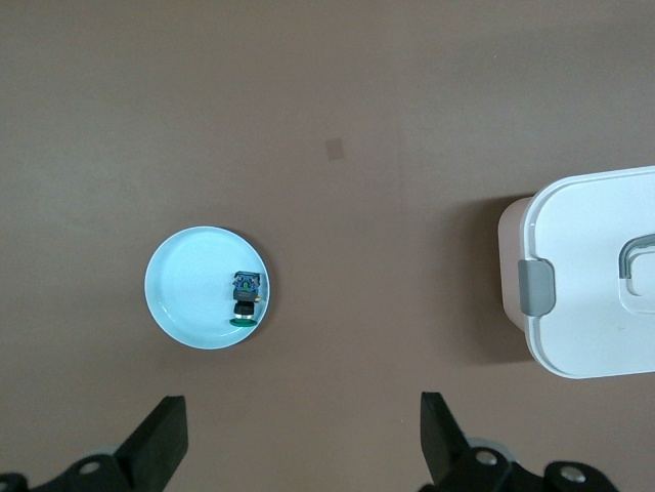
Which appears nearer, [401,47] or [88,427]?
[401,47]

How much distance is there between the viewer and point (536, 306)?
0.451 metres

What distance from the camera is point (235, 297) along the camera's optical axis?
0.575m

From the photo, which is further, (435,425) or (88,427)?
(88,427)

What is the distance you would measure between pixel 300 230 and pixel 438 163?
226mm

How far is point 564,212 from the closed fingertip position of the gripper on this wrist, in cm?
39.8

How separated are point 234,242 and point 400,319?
27.6 cm

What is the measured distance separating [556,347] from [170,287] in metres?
0.527

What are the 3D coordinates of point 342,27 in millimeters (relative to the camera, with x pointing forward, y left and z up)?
(562, -17, 318)

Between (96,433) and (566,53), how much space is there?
0.916 meters

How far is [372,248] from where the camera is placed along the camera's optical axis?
0.595 metres

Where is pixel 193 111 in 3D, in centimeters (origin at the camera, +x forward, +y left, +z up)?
(57.4, 19.9, 20.2)

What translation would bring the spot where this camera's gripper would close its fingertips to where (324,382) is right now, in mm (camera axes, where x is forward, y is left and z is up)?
(453, -1, -144)

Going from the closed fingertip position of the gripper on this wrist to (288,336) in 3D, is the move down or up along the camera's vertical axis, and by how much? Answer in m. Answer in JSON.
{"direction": "down", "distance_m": 0.070}

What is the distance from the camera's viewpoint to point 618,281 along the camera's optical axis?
442 millimetres

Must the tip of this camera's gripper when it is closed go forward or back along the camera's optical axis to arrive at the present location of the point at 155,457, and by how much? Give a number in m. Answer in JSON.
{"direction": "back", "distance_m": 0.041}

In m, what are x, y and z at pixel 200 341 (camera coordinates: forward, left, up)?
(0.599, 0.198, -0.138)

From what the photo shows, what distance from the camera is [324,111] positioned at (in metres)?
0.574

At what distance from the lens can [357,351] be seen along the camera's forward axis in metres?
0.611

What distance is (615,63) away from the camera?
1.859 feet

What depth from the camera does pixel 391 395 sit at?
61.8cm

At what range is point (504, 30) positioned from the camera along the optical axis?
1.843ft

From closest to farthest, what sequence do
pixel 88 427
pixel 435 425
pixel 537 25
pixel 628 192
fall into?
pixel 435 425, pixel 628 192, pixel 537 25, pixel 88 427

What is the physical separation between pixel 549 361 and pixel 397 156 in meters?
0.332

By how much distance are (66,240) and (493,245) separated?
645 mm

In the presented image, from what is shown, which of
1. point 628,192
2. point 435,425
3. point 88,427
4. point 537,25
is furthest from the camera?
point 88,427
